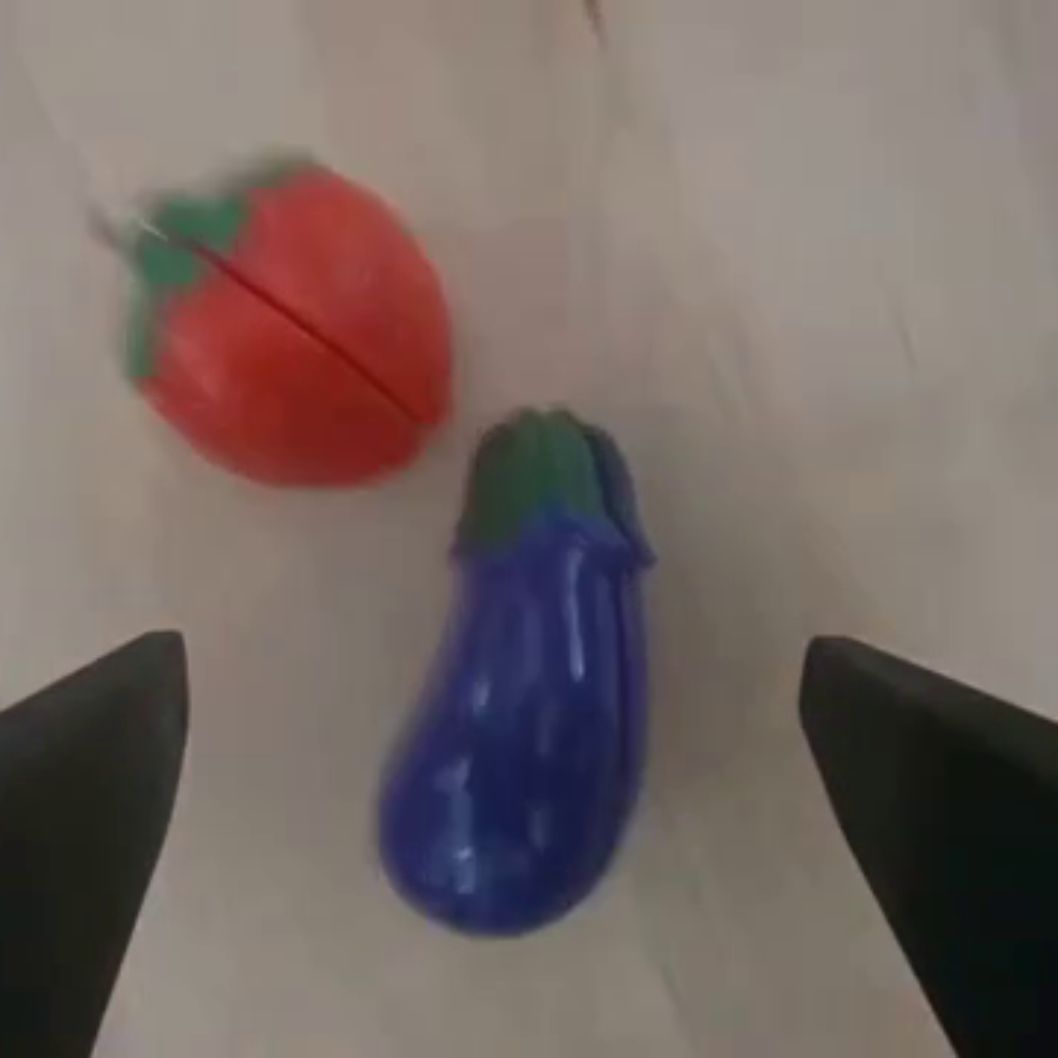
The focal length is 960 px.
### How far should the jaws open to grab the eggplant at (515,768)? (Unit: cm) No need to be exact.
~3 cm

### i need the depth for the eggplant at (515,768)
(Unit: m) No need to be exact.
~0.12 m

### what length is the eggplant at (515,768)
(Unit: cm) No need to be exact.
~7 cm

